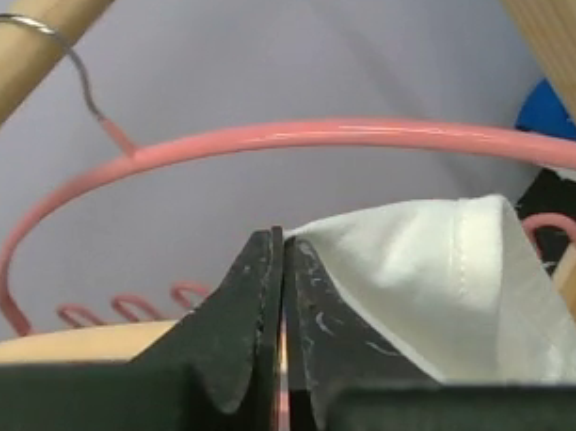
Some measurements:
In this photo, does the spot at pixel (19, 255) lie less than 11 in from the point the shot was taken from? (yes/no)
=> No
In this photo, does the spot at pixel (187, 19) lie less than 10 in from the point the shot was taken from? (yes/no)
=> No
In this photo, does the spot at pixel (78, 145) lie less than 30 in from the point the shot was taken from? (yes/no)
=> Yes
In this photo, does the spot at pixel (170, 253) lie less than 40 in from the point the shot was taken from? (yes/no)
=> Yes
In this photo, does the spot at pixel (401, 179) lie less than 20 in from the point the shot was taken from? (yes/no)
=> No
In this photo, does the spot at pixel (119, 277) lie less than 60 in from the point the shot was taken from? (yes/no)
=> Yes
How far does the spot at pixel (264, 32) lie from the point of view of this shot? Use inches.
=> 24.9 in
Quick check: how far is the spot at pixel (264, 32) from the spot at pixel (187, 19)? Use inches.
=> 2.8 in
